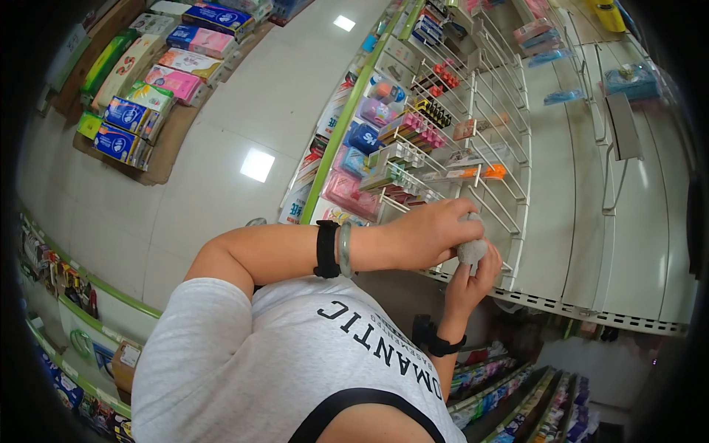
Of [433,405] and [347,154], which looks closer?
[433,405]

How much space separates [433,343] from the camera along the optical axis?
35.4cm

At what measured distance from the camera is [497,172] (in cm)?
41.7

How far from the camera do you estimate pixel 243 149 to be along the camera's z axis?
44.43 inches

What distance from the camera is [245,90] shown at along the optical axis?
1.102 meters

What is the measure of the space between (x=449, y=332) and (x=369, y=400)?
0.722 feet

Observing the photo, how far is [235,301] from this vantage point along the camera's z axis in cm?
18.8

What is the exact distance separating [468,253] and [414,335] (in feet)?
0.715

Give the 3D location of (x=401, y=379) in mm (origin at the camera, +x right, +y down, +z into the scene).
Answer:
(48, 179, 210)

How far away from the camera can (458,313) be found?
12.46 inches

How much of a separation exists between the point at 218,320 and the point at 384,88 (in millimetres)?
1081

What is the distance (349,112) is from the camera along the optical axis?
37.01 inches

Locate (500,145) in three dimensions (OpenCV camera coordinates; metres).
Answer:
(0.384, -0.208, 0.506)

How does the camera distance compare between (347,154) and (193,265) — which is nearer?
(193,265)

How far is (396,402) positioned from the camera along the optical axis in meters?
0.169

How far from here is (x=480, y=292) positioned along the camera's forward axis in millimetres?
301

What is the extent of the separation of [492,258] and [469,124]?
0.497 meters

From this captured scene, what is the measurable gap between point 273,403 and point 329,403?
0.046m

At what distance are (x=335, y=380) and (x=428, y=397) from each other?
0.138m

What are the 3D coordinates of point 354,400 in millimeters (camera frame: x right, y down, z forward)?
(-4, 151, 149)
